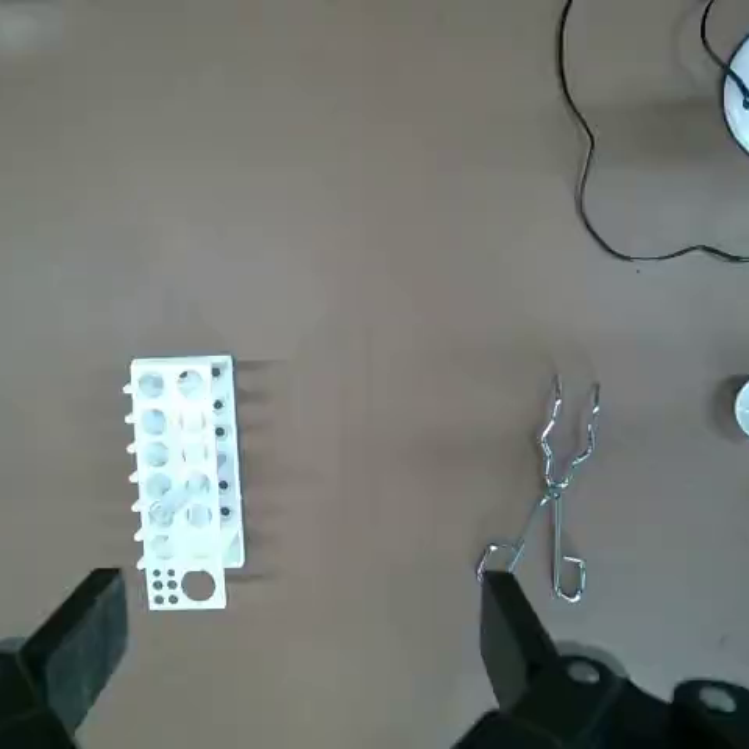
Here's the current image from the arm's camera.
Question: The gripper tips — how far from the rack seen at (184, 482), in mm? Number only.
Answer: 397

